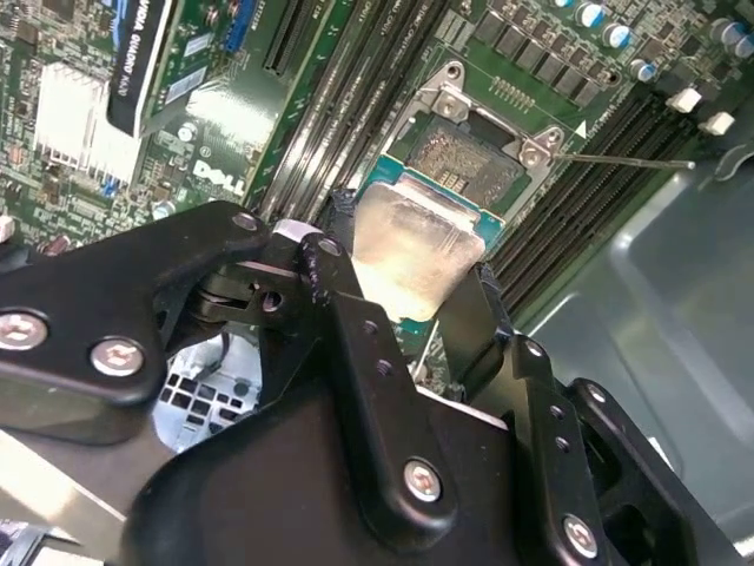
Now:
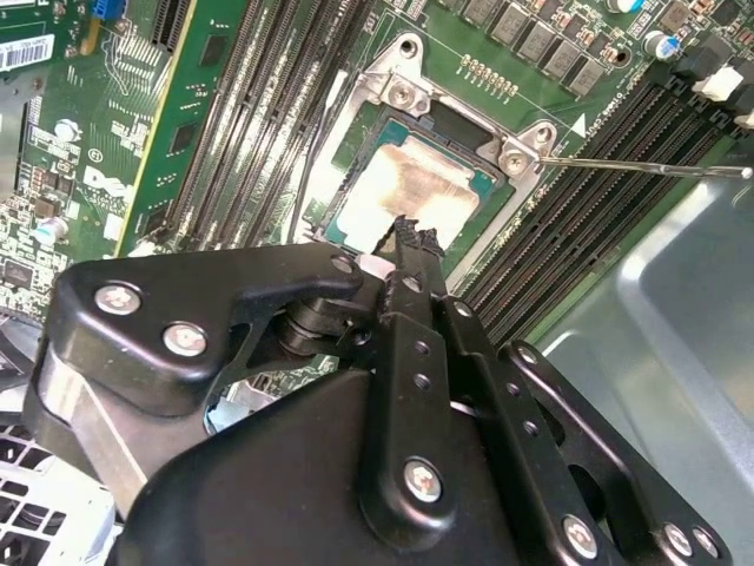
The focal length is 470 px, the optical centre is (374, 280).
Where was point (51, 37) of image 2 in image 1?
[205, 68]
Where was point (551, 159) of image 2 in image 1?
[560, 155]
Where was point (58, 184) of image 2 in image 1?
[173, 174]
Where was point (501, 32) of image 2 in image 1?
[523, 60]
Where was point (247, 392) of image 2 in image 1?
hidden
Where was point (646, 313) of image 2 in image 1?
[632, 275]
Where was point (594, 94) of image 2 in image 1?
[592, 106]
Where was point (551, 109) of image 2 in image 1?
[560, 117]
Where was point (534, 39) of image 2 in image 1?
[548, 66]
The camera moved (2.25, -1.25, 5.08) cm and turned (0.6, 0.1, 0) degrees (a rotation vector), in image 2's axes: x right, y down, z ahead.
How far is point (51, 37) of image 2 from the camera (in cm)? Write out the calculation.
Match in image 1: (205, 68)
Lens distortion: small
Corrected for the turn = (205, 68) rotated by (-0.6, -0.1, 0) degrees = (205, 74)
Disparity in x = 205 - 51 = 154 px
Pixels from centre = 205 - 374 = -169 px
Depth = (focal length · move right - pixels from centre · move ahead) / disparity = (470 · 2.25 - (-169) · 5.08) / 154 = (1057.5 - (-858.52)) / 154 = 1916.02 / 154 = 12.4 cm
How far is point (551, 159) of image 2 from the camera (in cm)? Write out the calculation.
Match in image 1: (560, 155)
Lens distortion: small
Corrected for the turn = (560, 155) rotated by (-0.6, -0.1, 0) degrees = (559, 160)
Disparity in x = 559 - 551 = 8 px, too small to triangulate
Depth ≈ 16.4 cm
